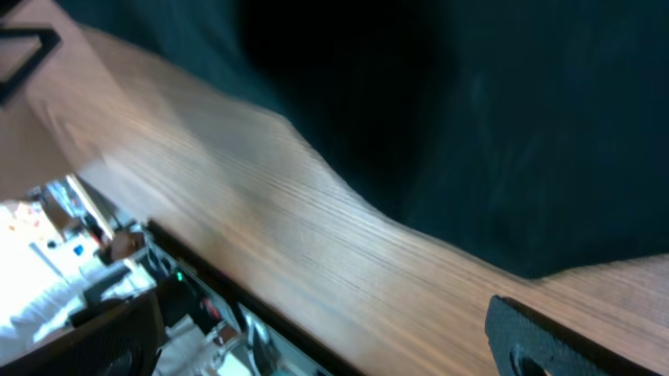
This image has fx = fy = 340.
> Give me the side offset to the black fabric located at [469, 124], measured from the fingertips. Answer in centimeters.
right 5 cm
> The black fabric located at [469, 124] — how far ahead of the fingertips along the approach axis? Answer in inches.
2 in
